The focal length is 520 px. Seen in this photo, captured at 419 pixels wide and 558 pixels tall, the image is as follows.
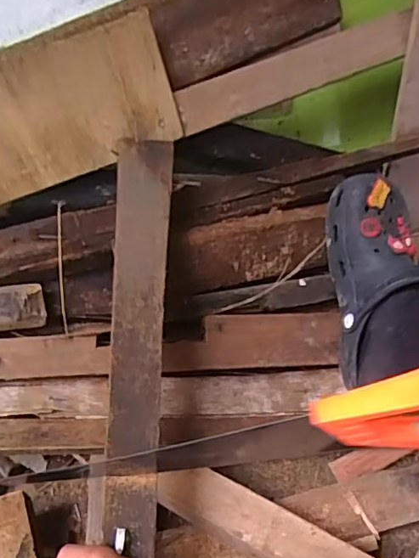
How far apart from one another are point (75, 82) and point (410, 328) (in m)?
0.420

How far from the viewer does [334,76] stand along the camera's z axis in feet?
2.293

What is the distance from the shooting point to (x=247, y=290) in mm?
621

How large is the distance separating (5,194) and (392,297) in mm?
412

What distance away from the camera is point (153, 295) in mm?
500

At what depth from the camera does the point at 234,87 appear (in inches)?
25.63

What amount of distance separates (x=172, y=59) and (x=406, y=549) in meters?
0.610

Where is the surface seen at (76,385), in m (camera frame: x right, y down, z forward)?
(-0.149, 0.124, 0.560)

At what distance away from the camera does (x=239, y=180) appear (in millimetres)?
653

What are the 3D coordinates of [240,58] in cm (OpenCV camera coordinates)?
(3.2, -23.1, 67.0)

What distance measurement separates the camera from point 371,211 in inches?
23.48

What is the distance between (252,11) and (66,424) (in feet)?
1.642

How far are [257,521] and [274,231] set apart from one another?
31.8 cm

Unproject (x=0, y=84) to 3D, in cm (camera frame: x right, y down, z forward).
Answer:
(-21.0, -18.0, 57.1)

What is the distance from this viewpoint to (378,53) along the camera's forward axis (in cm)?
71.5

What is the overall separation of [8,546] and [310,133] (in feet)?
2.142

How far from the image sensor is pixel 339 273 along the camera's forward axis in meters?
0.602

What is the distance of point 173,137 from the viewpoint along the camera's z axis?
0.630 meters
